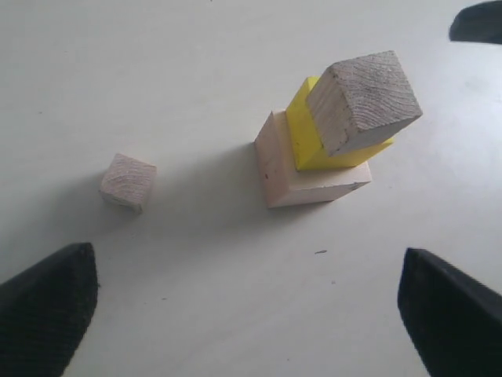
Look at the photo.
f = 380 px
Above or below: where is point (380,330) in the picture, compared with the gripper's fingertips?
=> below
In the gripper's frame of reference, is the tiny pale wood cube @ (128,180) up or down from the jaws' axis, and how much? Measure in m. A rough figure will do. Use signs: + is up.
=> -0.06
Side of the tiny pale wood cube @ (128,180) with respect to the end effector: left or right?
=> left
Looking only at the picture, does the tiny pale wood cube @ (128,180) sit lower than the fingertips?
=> no
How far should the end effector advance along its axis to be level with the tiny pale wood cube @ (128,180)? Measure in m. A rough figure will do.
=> 0.22
